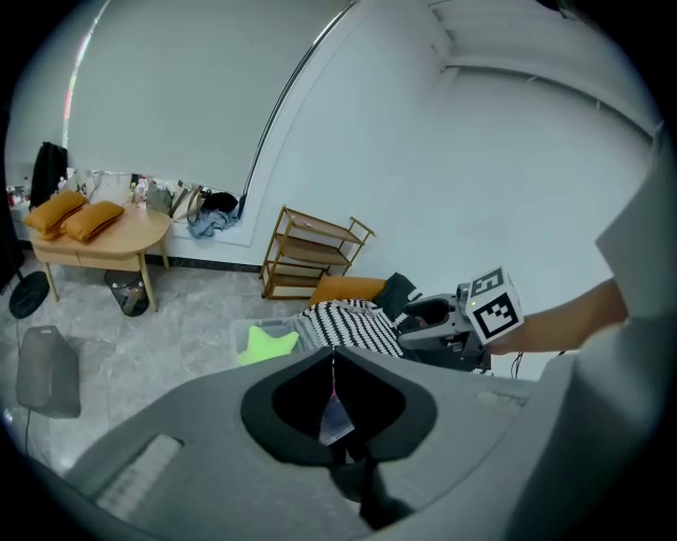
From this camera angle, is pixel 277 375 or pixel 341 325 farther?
pixel 341 325

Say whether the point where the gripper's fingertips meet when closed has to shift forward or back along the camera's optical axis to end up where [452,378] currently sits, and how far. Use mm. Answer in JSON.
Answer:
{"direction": "back", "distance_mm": 55}

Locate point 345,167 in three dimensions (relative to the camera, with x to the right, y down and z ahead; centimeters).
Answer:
(8.4, -79.6, 115.2)

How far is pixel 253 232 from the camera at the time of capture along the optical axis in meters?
1.163

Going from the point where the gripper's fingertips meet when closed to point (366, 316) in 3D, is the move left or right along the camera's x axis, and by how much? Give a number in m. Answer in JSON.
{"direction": "right", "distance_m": 0.205}

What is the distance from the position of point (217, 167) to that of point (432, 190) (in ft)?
5.232

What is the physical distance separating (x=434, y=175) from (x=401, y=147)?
1.488ft

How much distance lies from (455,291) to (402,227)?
651 millimetres

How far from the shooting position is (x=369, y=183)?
1341 millimetres

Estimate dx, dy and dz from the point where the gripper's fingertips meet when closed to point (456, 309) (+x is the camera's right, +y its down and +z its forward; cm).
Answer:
(19.5, 1.8, 11.4)

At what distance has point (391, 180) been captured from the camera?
135.3 centimetres

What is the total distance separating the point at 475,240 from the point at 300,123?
1373mm

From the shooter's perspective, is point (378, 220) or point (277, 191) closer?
point (277, 191)

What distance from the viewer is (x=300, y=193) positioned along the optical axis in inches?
44.93

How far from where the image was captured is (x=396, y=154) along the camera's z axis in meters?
1.250

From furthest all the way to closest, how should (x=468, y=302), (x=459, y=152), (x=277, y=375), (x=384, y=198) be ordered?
1. (x=384, y=198)
2. (x=459, y=152)
3. (x=468, y=302)
4. (x=277, y=375)

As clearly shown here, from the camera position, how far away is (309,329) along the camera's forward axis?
0.900m

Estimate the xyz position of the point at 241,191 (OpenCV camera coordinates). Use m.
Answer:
(-0.702, -0.567, 1.037)

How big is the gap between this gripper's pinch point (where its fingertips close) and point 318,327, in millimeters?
815

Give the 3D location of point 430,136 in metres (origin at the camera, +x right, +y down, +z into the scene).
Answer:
(0.843, -1.155, 1.051)

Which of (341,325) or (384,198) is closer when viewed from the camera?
(341,325)

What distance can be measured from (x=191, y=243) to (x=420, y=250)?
173.8cm

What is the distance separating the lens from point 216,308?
943 millimetres

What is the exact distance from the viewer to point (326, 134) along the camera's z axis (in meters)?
0.925

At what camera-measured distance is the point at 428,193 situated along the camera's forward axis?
109.5cm

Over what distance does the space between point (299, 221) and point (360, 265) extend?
80.0 cm

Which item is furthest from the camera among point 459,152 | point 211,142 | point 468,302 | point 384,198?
point 384,198
